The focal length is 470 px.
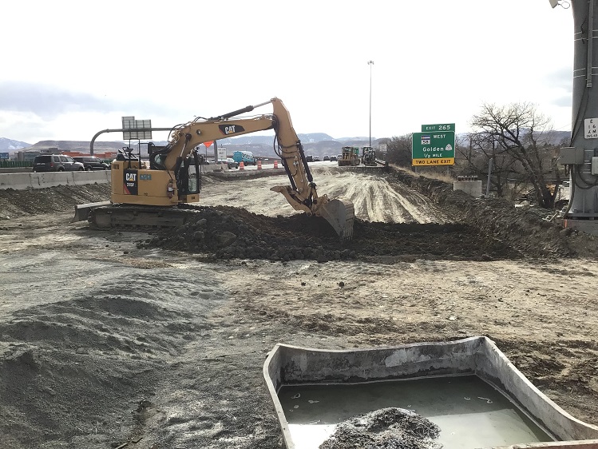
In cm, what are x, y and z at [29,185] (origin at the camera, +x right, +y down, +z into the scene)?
(-1313, -189, 2301)

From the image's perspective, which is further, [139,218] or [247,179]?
[247,179]

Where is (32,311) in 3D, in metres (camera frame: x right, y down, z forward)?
(-3.44, 1.13, 6.08)

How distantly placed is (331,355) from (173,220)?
36.8ft

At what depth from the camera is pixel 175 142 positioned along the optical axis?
15.7 meters

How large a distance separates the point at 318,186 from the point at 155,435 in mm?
30011

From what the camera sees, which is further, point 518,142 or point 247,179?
point 247,179

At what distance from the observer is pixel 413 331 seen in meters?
6.86

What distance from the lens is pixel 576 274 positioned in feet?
33.0

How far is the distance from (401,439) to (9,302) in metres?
5.82

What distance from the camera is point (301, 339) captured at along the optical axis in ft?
21.4

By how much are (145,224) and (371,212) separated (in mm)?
9924

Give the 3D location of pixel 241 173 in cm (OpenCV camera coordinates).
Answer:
(-552, -488, 4531)

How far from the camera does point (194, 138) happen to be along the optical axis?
608 inches

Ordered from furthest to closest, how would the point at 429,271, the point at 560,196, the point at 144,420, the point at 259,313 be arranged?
the point at 560,196
the point at 429,271
the point at 259,313
the point at 144,420

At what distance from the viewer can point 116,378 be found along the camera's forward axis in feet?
16.8

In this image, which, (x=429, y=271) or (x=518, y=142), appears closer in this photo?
(x=429, y=271)

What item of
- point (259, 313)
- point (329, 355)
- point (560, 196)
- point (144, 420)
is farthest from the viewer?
point (560, 196)

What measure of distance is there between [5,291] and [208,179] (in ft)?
106

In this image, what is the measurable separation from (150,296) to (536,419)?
566cm

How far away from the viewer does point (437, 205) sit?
80.6ft

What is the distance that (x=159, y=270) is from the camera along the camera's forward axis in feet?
32.4

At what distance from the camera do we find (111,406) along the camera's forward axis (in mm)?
4706
